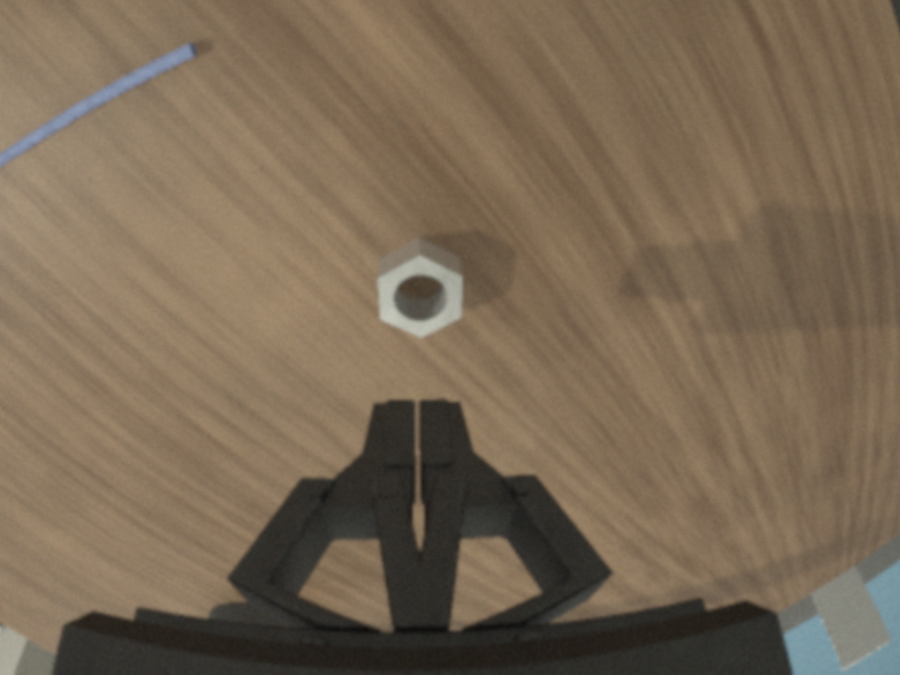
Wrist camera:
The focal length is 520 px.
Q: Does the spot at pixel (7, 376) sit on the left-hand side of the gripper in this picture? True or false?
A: True
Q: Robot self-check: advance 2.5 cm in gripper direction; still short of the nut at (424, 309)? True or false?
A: True
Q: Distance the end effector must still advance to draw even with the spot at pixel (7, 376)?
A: About 0.052 m
